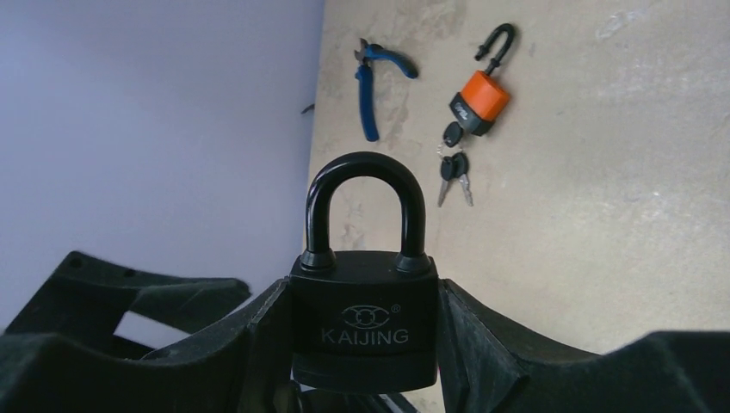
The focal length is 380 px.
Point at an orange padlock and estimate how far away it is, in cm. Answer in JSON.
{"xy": [478, 103], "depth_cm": 32.4}
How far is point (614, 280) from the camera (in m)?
0.243
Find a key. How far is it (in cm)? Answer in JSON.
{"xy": [460, 161], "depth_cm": 36.3}
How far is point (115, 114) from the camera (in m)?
0.585
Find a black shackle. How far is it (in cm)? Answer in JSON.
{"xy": [358, 163], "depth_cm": 12.1}
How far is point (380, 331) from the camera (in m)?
0.124
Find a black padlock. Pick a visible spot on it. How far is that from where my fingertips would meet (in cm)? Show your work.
Where the fingertips would meet: at (366, 277), depth ≈ 14.8 cm
Black padlock: at (363, 292), depth ≈ 12.2 cm
Ahead = object depth − fingertip depth = 12.2 − 14.8 = -2.6 cm
Right of the fingertips ≈ -0.1 cm
Down from the fingertips ≈ 0.0 cm
Total distance = √(ahead² + right² + down²) = √((-2.6)² + (-0.1)² + 0.0²) = 2.6 cm
